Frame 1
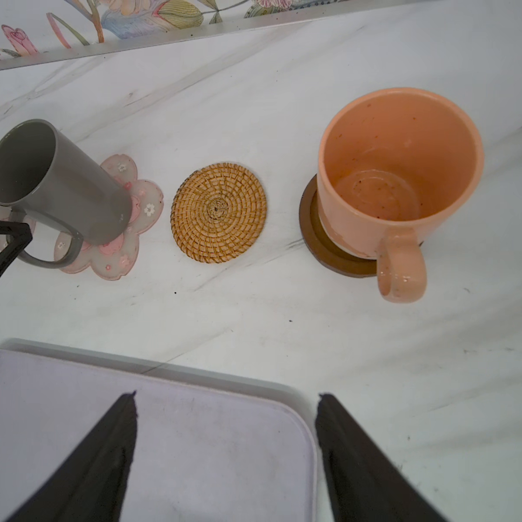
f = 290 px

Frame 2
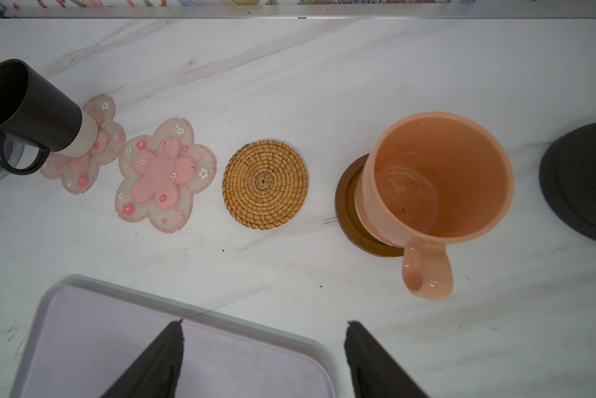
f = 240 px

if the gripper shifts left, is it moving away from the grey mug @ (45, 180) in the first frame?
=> no
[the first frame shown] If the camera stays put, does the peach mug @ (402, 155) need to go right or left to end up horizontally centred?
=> left
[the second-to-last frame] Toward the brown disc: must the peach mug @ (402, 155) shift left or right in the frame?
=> left
